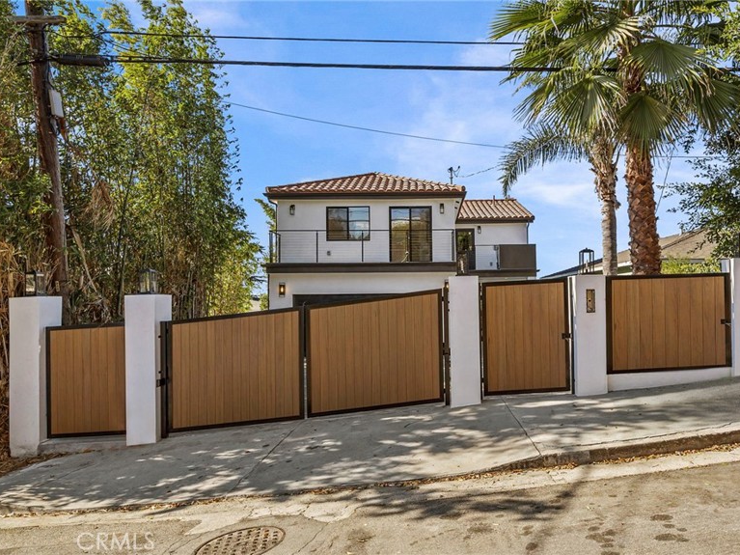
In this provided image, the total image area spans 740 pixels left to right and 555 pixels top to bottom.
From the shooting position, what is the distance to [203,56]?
1164 cm

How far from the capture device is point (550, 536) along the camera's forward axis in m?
3.34

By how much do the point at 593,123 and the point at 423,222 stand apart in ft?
33.9

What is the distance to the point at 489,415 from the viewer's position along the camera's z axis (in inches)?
245

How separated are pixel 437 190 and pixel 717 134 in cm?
889

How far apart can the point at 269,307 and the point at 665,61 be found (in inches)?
534

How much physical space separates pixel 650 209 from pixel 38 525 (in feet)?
29.7

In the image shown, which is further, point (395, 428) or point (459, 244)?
point (459, 244)

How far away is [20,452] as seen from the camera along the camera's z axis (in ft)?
22.7

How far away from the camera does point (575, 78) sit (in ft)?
25.7

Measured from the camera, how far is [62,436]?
280 inches

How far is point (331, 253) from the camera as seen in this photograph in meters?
17.5

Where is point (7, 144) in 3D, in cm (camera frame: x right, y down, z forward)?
(-512, -189, 754)

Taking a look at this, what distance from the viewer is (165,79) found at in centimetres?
1062

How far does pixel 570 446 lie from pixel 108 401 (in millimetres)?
5948

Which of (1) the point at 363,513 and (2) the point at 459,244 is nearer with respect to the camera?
(1) the point at 363,513

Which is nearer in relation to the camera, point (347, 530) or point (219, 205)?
point (347, 530)

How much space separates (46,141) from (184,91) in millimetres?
4555

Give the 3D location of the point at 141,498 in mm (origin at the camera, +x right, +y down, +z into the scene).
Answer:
(-2206, 2146, 5074)

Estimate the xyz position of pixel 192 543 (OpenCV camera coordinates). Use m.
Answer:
(-1.34, 2.03, 3.95)

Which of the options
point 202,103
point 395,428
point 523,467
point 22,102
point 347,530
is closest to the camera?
point 347,530

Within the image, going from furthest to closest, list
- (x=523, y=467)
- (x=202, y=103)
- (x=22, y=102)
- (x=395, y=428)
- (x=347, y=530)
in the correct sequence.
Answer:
(x=202, y=103)
(x=22, y=102)
(x=395, y=428)
(x=523, y=467)
(x=347, y=530)

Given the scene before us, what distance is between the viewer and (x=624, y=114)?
7791 mm
